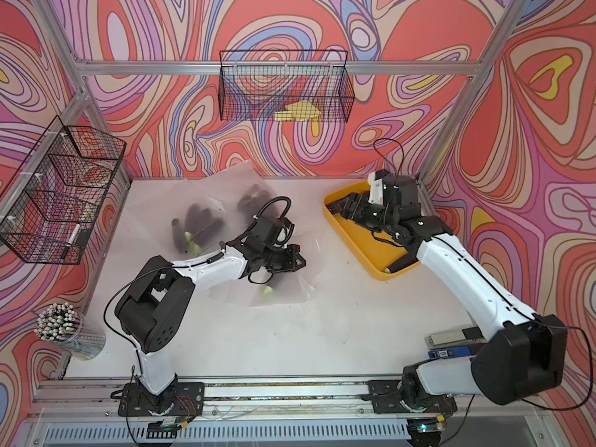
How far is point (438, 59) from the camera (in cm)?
92.1
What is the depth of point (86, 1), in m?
0.792
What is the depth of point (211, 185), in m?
1.203
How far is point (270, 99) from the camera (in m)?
1.016
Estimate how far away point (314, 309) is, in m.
0.895
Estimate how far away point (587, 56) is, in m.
0.625
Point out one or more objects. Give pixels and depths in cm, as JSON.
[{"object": "dark purple eggplant", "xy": [178, 238], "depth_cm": 101.9}, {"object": "yellow item in basket", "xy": [299, 111], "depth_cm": 92.7}, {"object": "clear cup of sticks", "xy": [62, 324], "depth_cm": 69.3}]
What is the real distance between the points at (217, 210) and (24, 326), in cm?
61.4
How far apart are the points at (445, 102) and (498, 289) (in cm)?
76.9
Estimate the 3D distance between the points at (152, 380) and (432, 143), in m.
1.155
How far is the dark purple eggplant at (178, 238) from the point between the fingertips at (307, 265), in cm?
43.4
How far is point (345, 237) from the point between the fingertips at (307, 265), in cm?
17.9
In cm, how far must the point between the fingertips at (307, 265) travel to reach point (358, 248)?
18.4
